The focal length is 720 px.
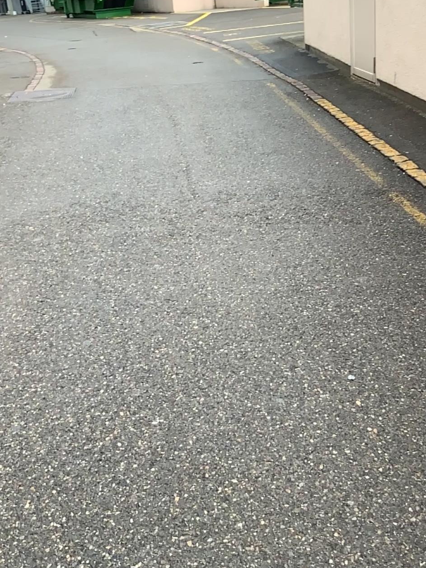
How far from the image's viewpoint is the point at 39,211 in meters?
4.81

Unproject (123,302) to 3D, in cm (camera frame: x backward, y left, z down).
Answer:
(-358, 44, 9)

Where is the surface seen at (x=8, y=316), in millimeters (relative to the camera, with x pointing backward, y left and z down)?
(-3518, 985, 153)

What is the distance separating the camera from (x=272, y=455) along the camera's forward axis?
8.06 ft

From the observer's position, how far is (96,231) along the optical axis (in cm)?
446

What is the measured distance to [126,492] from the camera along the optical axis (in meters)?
2.33

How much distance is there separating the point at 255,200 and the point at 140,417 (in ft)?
7.90

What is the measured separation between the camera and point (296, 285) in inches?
143

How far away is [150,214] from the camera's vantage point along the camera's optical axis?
4.68 metres

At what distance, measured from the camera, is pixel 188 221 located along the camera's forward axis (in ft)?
14.9

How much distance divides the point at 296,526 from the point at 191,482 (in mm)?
385

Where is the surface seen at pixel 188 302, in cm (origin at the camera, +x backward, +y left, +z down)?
(-354, 12, 9)

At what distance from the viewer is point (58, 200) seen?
4959mm

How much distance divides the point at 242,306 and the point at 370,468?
1.28 meters

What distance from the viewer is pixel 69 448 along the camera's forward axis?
2566mm

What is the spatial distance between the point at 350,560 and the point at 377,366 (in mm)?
1044
